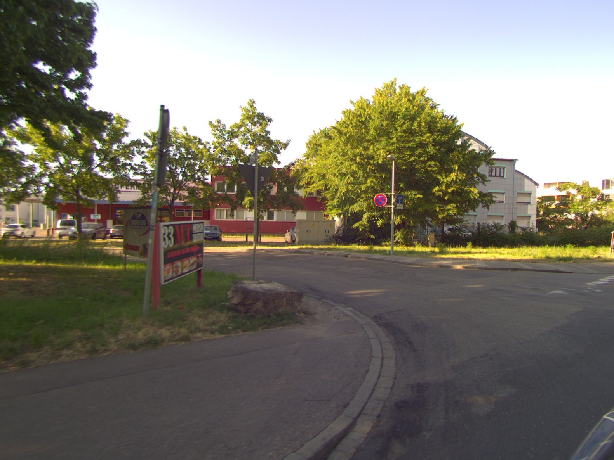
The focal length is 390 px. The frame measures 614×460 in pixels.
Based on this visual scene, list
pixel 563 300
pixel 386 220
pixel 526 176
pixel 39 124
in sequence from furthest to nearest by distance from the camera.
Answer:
pixel 526 176 → pixel 386 220 → pixel 39 124 → pixel 563 300

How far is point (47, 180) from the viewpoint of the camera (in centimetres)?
2515

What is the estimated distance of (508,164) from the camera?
173ft

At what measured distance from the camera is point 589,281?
35.0ft

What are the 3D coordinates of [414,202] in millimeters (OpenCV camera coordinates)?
(6814, -1685, 24292)

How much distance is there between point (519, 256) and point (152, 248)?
617 inches

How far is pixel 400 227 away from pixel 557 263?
1399 centimetres

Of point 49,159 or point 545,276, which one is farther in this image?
point 49,159

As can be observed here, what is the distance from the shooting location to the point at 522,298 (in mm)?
8325

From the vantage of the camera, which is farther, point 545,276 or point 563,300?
point 545,276

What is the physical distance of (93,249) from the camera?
1447 centimetres

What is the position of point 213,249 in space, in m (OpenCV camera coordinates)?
(-5.49, 1.13, 22.69)

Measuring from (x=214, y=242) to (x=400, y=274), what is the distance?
60.7 feet

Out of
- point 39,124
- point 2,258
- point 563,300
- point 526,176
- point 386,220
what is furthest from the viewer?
point 526,176

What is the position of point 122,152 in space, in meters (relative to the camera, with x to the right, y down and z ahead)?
(-13.50, -5.46, 28.07)

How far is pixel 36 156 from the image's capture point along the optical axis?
25199 millimetres

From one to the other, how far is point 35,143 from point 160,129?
2388 cm

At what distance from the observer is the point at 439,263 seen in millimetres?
14931

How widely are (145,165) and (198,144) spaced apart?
4.12 m

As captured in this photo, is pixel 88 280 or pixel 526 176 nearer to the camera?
pixel 88 280

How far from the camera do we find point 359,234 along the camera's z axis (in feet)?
99.4

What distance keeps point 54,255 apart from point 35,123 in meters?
4.95

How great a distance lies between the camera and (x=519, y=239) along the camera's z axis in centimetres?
2899
